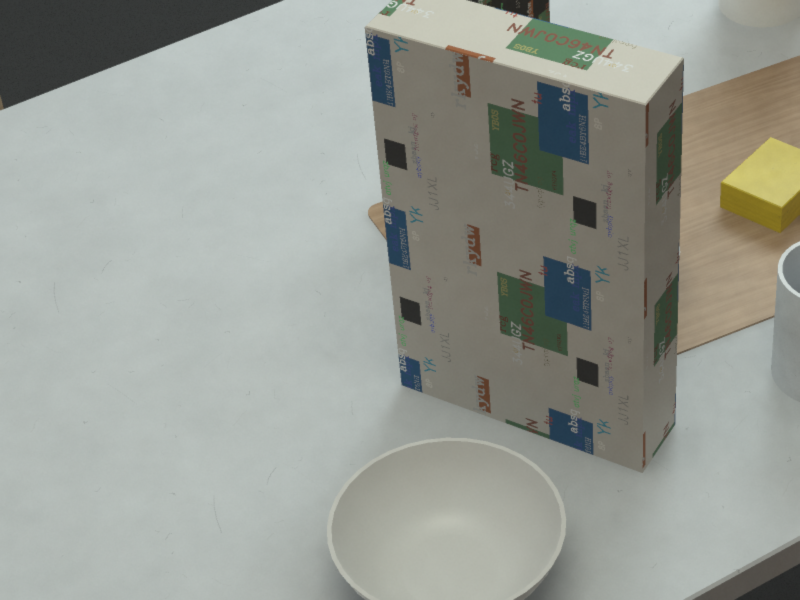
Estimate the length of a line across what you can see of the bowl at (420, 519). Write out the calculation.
Physical size: about 15.2 cm
Edge pixels: (328, 519), (565, 519)
Apparent size = 565 - 328 = 237 px
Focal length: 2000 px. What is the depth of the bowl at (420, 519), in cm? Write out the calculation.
Distance from the camera = focal length * physical size / apparent size = 2000 * 15.2 / 237 = 128.3 cm
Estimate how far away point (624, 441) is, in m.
1.354
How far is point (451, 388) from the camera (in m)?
1.418
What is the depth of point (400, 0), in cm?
125.9
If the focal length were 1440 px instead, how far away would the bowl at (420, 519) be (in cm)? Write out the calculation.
Distance from the camera = focal length * physical size / apparent size = 1440 * 15.2 / 237 = 92.4 cm
